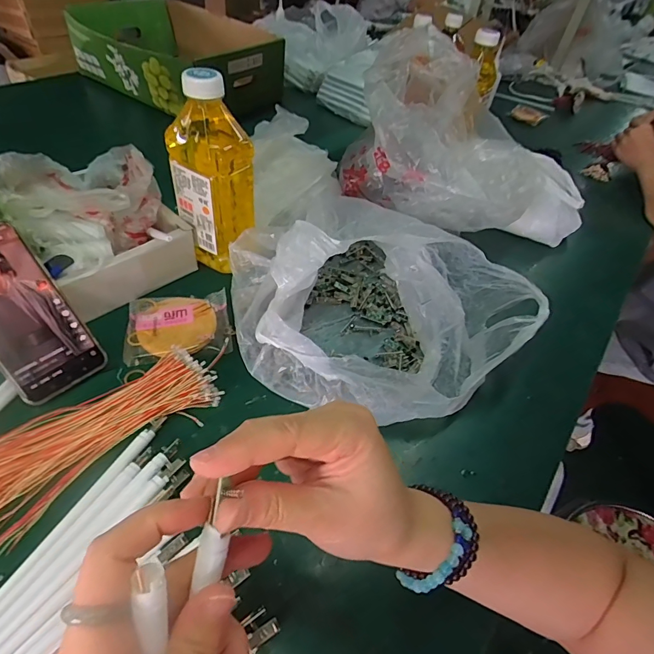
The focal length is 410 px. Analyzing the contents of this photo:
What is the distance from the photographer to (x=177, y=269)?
1.718 feet

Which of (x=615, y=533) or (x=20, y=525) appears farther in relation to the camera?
(x=615, y=533)

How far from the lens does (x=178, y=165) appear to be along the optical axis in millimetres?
461

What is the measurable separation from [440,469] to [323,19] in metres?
1.253

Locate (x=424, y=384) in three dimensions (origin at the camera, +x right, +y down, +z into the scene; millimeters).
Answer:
(96, 56, 405)

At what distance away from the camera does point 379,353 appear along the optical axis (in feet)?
1.556

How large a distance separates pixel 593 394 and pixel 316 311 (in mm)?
927

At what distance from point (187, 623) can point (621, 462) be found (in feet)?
5.396

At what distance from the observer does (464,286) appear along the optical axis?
20.11 inches

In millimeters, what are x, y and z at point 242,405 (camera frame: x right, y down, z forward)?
(-85, 79, 413)

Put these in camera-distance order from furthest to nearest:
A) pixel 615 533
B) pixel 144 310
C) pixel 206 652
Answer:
pixel 615 533
pixel 144 310
pixel 206 652

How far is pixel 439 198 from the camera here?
1.864ft

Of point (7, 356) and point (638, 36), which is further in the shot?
point (638, 36)

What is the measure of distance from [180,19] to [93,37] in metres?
0.335

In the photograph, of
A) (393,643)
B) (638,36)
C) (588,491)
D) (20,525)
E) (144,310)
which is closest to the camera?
(393,643)

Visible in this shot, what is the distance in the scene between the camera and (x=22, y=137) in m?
1.071

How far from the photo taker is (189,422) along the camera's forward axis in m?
0.393

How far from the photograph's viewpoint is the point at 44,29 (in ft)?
6.394

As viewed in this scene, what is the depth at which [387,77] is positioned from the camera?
0.652 meters

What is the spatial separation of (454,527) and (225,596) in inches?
4.99

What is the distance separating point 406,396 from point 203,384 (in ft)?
0.655

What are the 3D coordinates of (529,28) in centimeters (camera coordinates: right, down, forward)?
(66.1, -97.4, 134.1)
